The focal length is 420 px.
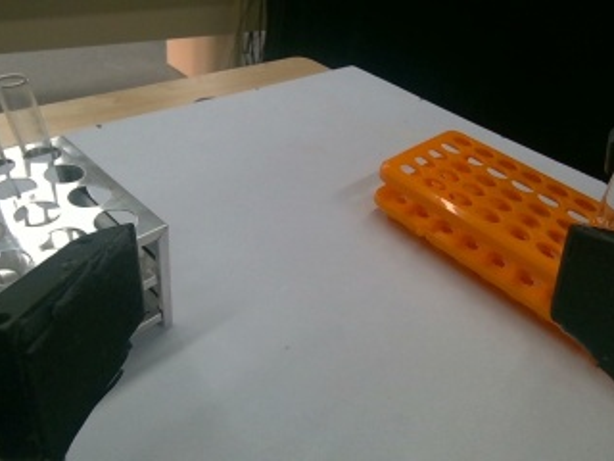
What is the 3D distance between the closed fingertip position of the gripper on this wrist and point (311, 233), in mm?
212

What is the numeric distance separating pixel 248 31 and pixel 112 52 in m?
0.932

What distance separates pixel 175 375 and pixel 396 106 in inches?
17.39

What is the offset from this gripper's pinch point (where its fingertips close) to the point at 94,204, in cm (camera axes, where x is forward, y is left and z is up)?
(8.5, 11.0, 1.4)

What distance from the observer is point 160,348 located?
0.227 meters

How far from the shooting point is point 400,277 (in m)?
0.303

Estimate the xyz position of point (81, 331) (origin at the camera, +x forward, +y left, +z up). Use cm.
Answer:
(6.8, 3.7, -1.7)

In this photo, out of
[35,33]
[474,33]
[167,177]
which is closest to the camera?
[167,177]

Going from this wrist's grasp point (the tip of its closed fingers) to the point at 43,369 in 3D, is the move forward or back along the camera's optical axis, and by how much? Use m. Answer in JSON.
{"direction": "back", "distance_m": 0.052}

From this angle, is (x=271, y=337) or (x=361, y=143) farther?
(x=361, y=143)

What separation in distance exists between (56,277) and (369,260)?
0.260m

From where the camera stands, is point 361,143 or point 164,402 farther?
point 361,143

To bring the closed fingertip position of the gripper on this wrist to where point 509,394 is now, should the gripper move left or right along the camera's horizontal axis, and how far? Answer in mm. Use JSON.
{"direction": "right", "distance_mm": 110}

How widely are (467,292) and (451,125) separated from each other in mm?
289

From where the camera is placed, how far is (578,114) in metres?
0.946

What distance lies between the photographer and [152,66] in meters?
2.177

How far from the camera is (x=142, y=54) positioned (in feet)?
7.457

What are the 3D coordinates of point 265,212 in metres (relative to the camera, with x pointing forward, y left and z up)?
(0.334, 0.033, 0.015)

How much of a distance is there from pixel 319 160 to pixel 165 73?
201.7 cm

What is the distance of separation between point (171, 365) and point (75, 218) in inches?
3.57

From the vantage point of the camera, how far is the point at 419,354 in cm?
25.4

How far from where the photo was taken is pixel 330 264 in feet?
0.992

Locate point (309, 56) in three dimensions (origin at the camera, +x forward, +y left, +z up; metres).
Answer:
(1.464, -0.010, 0.612)

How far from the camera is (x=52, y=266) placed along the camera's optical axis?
0.240 ft

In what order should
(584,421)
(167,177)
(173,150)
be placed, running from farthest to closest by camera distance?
(173,150)
(167,177)
(584,421)

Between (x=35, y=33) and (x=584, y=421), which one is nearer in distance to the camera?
(x=584, y=421)

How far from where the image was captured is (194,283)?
0.266 meters
